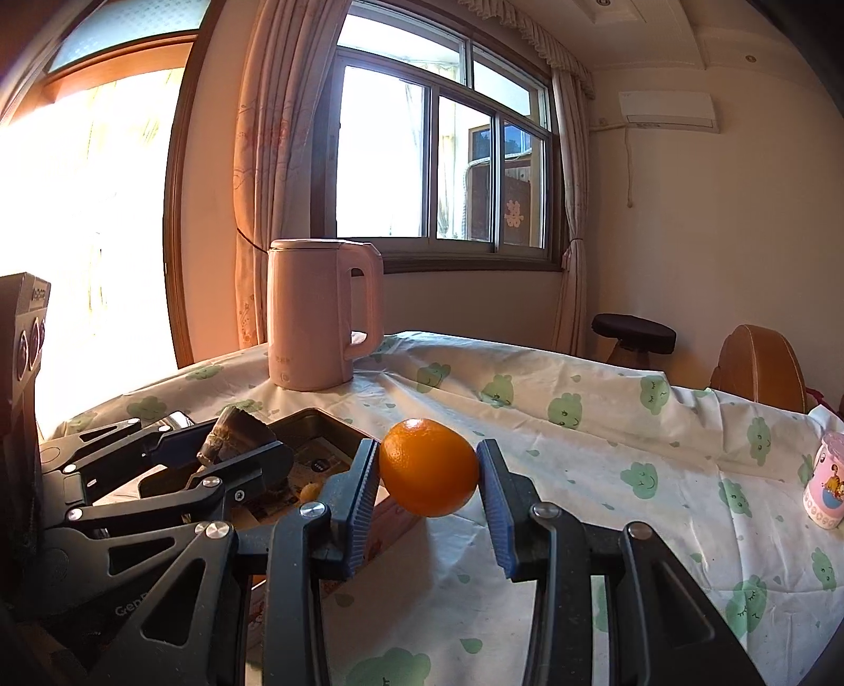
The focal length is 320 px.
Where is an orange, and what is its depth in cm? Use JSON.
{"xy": [426, 463], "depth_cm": 10.4}
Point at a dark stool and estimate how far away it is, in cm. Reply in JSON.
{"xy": [640, 336], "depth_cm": 162.2}
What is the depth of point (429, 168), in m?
1.365
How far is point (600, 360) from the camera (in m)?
2.228
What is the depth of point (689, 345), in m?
1.766
